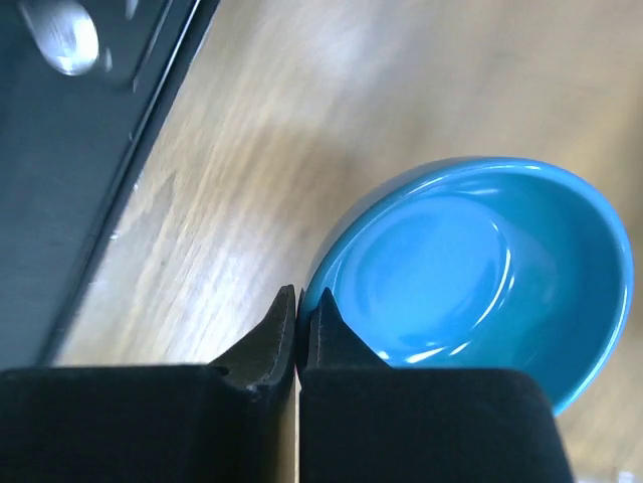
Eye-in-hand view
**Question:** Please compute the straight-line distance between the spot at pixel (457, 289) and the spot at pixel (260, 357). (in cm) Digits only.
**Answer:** 11.2

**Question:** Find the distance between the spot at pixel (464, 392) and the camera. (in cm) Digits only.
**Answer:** 3.2

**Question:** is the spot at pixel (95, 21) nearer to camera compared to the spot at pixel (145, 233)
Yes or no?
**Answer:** yes

